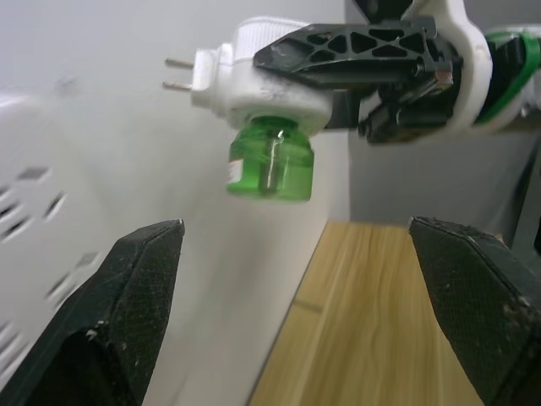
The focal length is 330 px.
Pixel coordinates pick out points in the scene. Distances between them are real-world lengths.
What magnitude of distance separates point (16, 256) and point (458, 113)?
0.198m

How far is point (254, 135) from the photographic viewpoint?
0.440 feet

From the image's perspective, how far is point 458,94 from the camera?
0.519ft

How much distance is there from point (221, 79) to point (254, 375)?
0.352m

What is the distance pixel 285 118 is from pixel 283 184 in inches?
1.07

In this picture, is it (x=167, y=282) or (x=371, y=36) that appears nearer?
(x=167, y=282)

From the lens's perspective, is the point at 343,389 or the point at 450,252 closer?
the point at 450,252

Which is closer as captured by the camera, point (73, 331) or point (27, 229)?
point (73, 331)

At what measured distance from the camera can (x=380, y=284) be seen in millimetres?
481

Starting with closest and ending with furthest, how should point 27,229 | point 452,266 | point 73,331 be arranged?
1. point 73,331
2. point 452,266
3. point 27,229

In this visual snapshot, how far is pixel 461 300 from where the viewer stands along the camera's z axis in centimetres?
7.5

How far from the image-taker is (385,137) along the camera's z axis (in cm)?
17.4

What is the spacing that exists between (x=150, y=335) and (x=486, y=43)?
0.178 meters

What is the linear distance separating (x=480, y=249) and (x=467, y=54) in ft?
0.383

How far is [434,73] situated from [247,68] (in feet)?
0.245

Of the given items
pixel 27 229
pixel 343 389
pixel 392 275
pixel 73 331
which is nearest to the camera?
pixel 73 331

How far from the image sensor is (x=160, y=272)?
82 millimetres

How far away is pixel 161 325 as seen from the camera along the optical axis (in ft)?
0.262

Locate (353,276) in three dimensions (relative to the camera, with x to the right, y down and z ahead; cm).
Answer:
(12.7, 11.3, 50.5)

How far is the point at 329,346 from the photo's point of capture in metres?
0.407

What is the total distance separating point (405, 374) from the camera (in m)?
0.362

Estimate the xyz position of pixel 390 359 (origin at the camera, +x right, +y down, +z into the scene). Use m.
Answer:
(0.139, 0.182, 0.379)

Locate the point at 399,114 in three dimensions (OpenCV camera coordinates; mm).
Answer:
(61, -41, 156)
